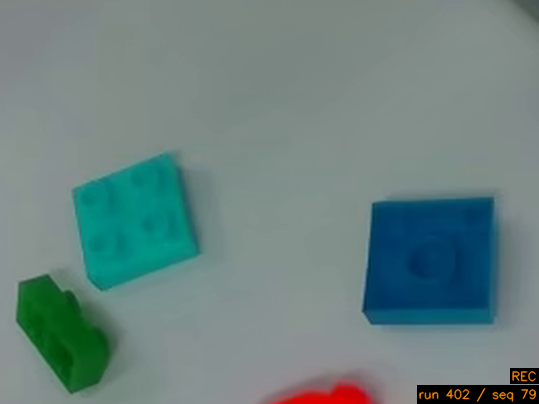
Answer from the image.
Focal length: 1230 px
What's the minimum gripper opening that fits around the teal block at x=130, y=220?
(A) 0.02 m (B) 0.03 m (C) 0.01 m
B

